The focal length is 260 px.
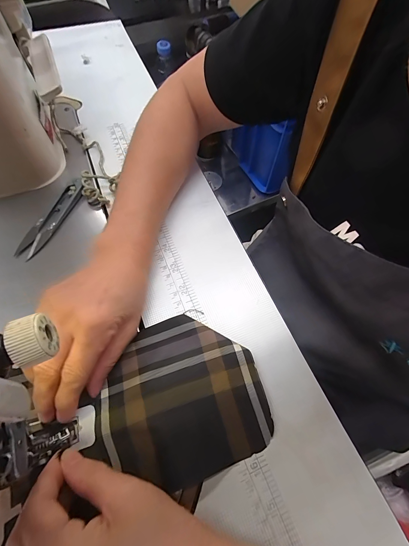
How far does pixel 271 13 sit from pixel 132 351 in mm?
292

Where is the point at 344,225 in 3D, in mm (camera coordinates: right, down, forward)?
(116, -39, 217)

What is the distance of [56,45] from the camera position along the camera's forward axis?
0.423m

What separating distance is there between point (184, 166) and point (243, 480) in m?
0.284

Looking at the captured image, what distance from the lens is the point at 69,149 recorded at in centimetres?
33.1

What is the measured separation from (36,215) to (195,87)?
216 millimetres

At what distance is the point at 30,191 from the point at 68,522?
0.298 metres

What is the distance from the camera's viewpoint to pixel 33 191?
0.981 feet

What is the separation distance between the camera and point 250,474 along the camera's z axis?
0.614ft

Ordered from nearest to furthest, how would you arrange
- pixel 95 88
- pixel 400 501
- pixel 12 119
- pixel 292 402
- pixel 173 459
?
pixel 173 459 < pixel 292 402 < pixel 12 119 < pixel 95 88 < pixel 400 501

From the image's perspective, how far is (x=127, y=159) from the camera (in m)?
0.269

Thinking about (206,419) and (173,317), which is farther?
(173,317)

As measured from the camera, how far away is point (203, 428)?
19.8cm

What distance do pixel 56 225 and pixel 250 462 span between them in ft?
0.908

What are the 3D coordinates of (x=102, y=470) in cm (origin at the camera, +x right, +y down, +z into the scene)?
(-6.3, 12.2, 16.4)

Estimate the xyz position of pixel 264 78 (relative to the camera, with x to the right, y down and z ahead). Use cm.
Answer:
(5.1, -16.4, 22.5)

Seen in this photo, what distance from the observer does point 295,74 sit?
0.217 metres

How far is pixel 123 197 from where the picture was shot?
255 mm

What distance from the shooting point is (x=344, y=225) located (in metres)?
0.217

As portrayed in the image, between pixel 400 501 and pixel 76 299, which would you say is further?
pixel 400 501

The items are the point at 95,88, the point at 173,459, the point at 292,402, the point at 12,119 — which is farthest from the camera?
the point at 95,88

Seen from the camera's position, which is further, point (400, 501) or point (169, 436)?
point (400, 501)

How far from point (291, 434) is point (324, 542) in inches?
2.47
